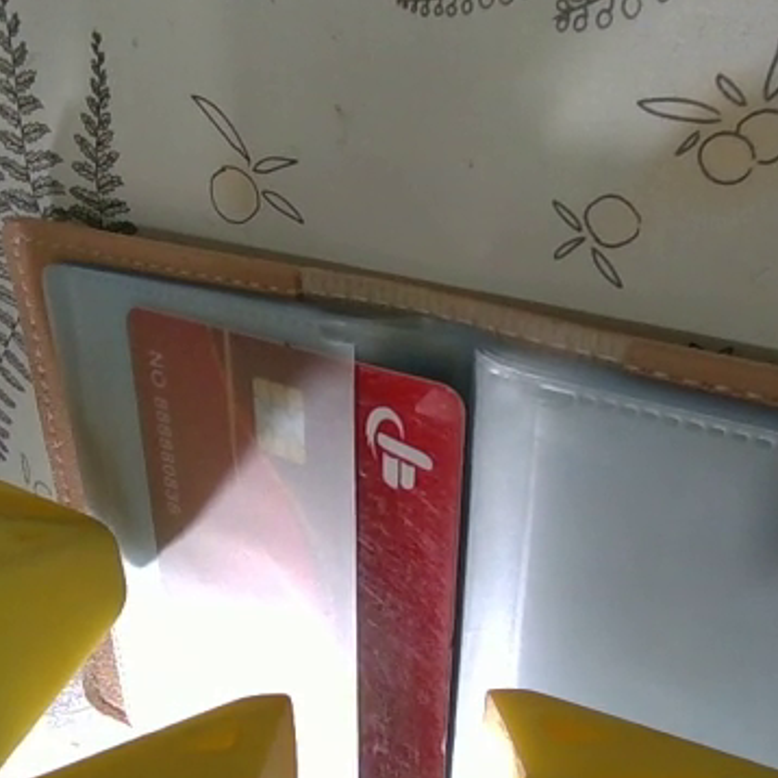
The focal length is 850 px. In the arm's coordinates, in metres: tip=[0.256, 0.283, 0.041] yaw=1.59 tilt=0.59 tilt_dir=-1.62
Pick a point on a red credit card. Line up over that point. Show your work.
Red credit card: at (409, 444)
Spot straight below the gripper: (485, 625)
Offset right in the image ≈ -0.011 m
Offset up in the image ≈ 0.024 m
Image right, in the arm's axes = (cos(yaw), sin(yaw)) = (cos(1.59), sin(1.59)) = (-0.019, 1.000)
Image up, in the arm's axes = (-sin(yaw), cos(yaw)) = (-1.000, -0.019)
Move = offset right · image right + offset up · image up = -0.011 · (-0.019, 1.000) + 0.024 · (-1.000, -0.019) = (-0.024, -0.011) m
Goal = tip + move = (0.256, 0.283) + (-0.024, -0.011) = (0.232, 0.272) m
Length of the move = √((-0.024)² + (-0.011)²) = 0.026 m
Lined up before the move (within 0.02 m)? 0.026 ≥ 0.02, so no
